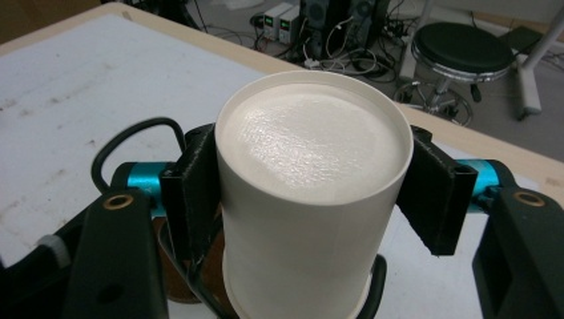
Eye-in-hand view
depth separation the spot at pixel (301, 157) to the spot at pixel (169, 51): 422 millimetres.
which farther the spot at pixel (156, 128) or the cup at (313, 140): The spot at pixel (156, 128).
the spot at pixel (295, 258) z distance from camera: 85 millimetres.
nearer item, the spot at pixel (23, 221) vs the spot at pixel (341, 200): The spot at pixel (341, 200).
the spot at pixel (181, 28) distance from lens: 595 millimetres.
